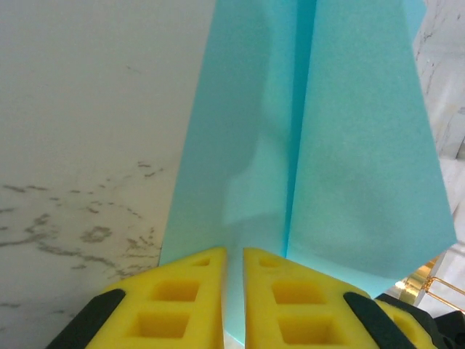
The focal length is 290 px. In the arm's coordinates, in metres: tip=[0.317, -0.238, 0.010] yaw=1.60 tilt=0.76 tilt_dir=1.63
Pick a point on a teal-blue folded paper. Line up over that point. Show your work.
Teal-blue folded paper: at (327, 145)
Spot straight below the gripper: (233, 260)
Error right in the picture ≈ 0.035 m
Error up in the picture ≈ 0.035 m
Picture right, in the arm's axes = (cos(yaw), sin(yaw)) = (cos(1.60), sin(1.60)) = (-0.029, 1.000)
Picture up, in the arm's axes = (-sin(yaw), cos(yaw)) = (-1.000, -0.029)
Move = error right × picture right + error up × picture up = 0.035 × (-0.029, 1.000) + 0.035 × (-1.000, -0.029) = (-0.036, 0.034) m
Goal = tip + move = (0.317, -0.238) + (-0.036, 0.034) = (0.281, -0.204) m
Length of the move = √((-0.036)² + 0.034²) = 0.050 m
Already lined up (within 0.02 m)? 0.050 ≥ 0.02, so no
